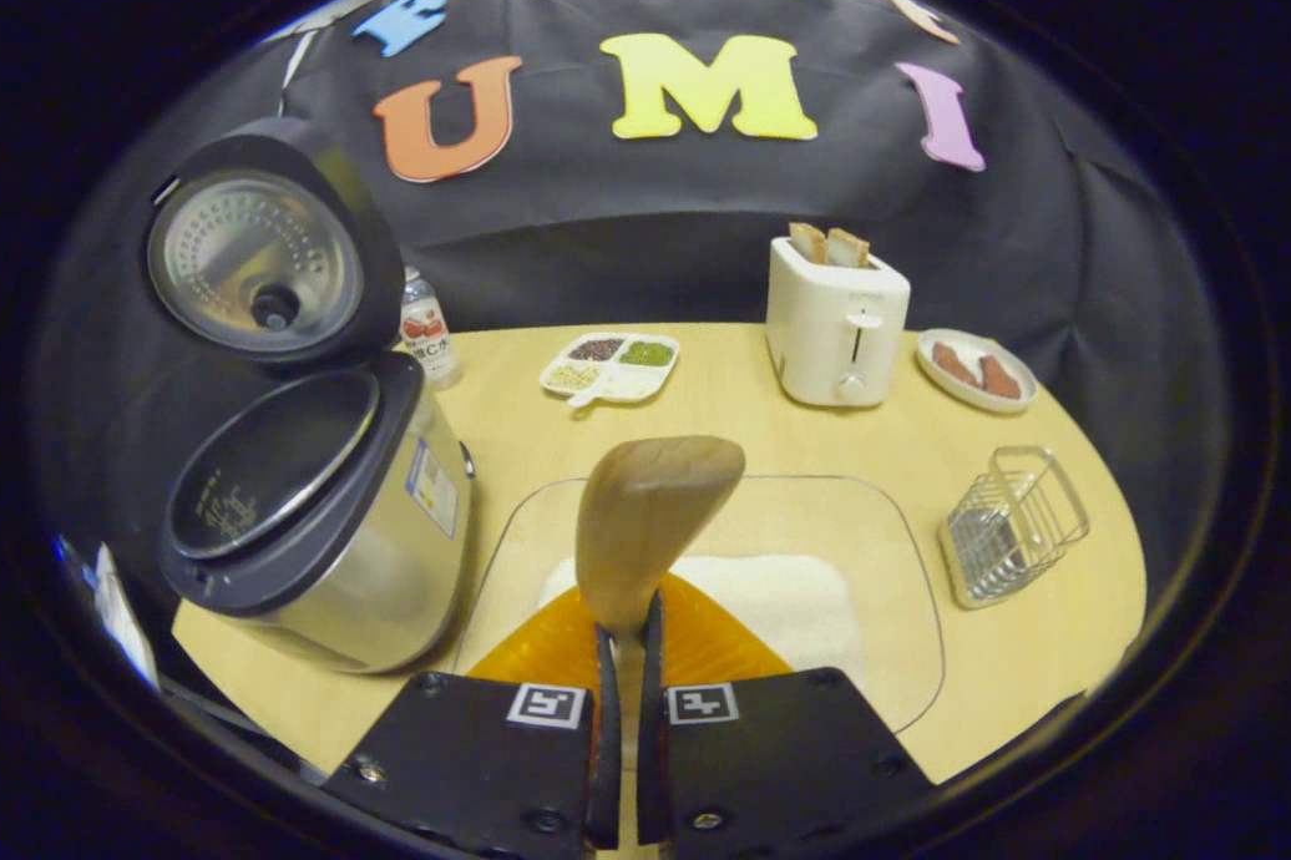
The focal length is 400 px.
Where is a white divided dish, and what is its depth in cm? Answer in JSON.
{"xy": [611, 364], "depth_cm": 51.9}
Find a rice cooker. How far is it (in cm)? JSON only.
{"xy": [322, 512], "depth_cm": 14.2}
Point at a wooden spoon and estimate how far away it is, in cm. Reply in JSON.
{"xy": [646, 531], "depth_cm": 8.4}
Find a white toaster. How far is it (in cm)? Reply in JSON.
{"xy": [834, 322], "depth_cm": 33.3}
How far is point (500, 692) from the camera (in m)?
0.061
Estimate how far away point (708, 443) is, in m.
0.085
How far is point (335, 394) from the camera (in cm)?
22.3
